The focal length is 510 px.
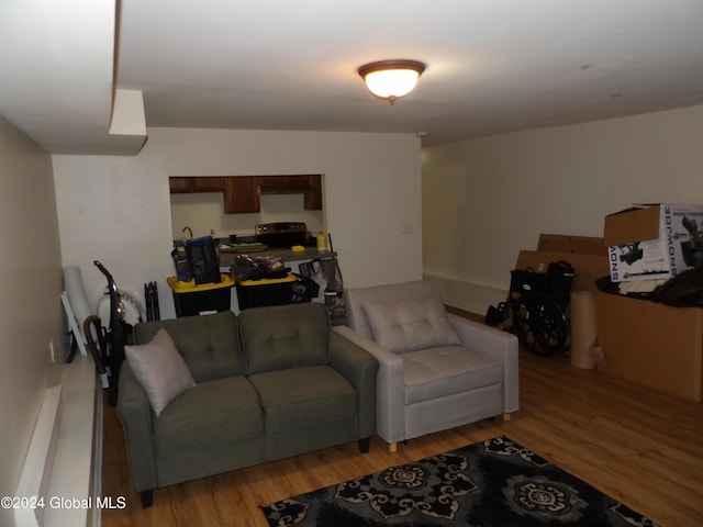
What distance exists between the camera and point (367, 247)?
570cm

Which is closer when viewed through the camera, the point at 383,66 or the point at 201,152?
the point at 383,66

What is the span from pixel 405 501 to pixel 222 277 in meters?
2.68

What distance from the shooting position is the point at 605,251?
493 centimetres

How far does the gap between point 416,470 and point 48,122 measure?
273 cm

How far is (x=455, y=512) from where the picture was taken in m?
2.59

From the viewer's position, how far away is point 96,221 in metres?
4.46

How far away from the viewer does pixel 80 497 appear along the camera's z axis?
7.27 ft

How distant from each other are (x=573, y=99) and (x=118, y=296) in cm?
376

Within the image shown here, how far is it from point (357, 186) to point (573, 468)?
3.52 m

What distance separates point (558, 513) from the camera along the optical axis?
256cm

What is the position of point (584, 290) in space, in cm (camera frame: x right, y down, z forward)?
(227, 26, 492)

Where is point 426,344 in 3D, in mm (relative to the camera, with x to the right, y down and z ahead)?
(554, 594, 3727)

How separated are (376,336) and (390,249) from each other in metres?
2.32

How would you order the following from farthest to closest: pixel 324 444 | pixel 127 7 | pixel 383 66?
pixel 324 444 → pixel 383 66 → pixel 127 7

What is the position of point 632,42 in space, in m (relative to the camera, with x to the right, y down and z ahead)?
(1.29, -1.02, 2.33)

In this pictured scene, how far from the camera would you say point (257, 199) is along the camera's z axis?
22.7 feet

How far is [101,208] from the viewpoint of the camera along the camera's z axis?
14.6 ft

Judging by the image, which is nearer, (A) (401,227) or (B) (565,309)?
(B) (565,309)

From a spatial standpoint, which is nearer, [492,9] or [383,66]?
[492,9]

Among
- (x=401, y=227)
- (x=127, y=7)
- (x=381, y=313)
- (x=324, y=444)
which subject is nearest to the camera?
(x=127, y=7)

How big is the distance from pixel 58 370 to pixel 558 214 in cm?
499

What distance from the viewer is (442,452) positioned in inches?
125
